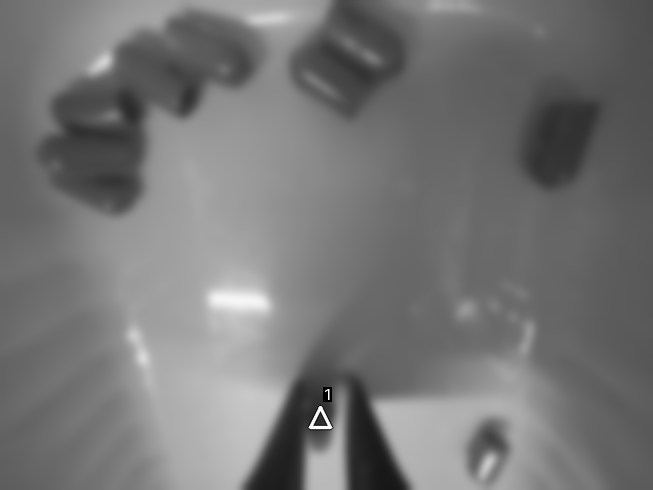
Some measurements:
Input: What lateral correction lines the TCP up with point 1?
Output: 0.002 m to the left.
